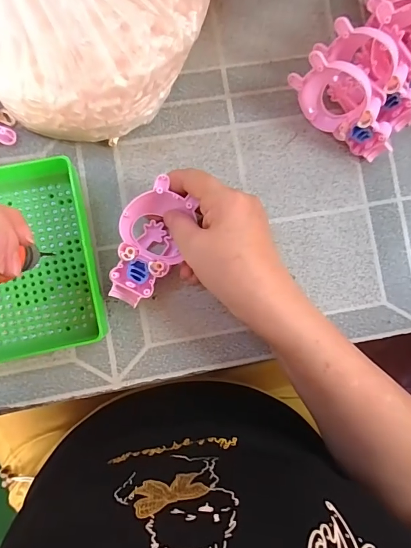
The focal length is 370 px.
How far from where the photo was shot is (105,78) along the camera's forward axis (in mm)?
258

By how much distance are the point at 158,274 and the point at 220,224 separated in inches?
2.78

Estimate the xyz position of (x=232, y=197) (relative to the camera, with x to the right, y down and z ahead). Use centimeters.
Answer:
(1.9, -5.4, 26.3)

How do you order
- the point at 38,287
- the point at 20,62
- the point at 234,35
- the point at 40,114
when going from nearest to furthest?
the point at 20,62
the point at 40,114
the point at 38,287
the point at 234,35

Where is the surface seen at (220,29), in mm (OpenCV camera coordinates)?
(14, -226, 344)

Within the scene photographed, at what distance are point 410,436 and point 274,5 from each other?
38.6 centimetres

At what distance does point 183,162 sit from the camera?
0.332 meters

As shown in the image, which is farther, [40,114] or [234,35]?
[234,35]

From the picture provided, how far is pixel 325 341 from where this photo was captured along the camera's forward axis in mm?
263

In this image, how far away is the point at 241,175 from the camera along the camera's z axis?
0.333m

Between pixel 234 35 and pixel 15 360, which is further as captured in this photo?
pixel 234 35

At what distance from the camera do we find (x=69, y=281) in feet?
1.015

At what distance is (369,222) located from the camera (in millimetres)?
337

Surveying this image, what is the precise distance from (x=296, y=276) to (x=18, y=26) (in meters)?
0.271

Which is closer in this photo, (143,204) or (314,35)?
(143,204)

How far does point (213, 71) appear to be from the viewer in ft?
1.114

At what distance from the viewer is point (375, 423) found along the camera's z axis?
0.865 feet

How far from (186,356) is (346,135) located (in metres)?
0.238

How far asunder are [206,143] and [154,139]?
4.7 cm

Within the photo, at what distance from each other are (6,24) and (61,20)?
0.113ft

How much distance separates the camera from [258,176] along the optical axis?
33.6 centimetres

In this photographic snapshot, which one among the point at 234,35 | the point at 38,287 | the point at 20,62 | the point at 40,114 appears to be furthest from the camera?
the point at 234,35

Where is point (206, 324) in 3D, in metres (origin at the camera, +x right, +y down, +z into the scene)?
(0.001, 0.044, 0.324)
